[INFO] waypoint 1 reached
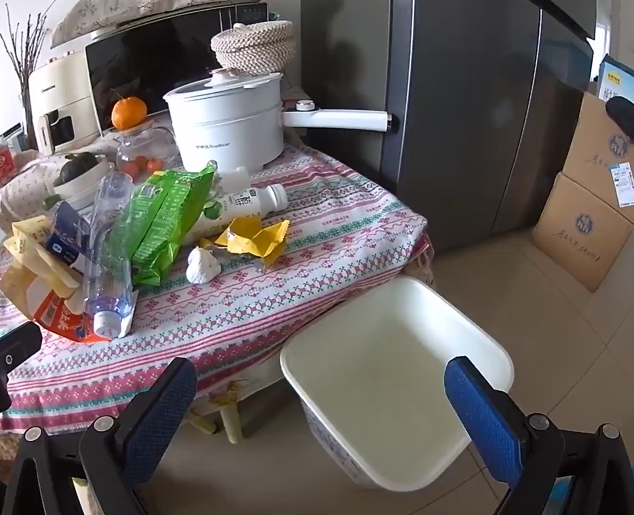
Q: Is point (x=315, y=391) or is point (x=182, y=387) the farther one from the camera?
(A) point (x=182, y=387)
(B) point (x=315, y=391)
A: (B) point (x=315, y=391)
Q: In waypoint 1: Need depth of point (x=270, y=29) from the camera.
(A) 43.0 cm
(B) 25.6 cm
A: (A) 43.0 cm
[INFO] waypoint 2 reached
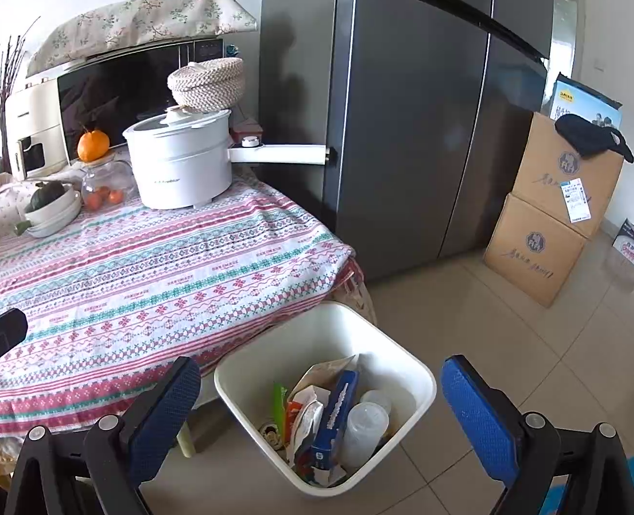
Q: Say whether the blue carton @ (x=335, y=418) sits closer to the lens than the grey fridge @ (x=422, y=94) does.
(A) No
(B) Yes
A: (B) Yes
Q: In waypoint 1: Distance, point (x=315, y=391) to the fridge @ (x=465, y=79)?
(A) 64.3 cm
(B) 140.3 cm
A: (A) 64.3 cm
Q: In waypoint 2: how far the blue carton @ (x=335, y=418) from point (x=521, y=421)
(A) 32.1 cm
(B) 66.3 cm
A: (A) 32.1 cm
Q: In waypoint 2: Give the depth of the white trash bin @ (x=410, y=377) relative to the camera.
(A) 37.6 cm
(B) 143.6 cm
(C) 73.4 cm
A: (A) 37.6 cm
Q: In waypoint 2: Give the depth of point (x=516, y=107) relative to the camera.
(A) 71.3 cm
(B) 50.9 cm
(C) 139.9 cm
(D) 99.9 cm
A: (A) 71.3 cm
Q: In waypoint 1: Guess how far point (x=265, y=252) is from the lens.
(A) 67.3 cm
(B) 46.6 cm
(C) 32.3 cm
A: (C) 32.3 cm
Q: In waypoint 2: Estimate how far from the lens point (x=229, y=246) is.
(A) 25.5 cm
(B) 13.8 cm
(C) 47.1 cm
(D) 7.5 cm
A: (C) 47.1 cm
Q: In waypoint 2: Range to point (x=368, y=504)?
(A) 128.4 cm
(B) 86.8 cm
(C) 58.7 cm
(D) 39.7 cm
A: (D) 39.7 cm
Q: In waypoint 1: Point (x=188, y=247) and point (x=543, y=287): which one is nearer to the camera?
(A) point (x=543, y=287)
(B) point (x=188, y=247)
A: (B) point (x=188, y=247)
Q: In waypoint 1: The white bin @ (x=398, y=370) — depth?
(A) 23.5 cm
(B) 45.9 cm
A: (B) 45.9 cm
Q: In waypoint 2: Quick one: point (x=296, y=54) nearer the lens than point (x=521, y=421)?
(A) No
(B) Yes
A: (A) No
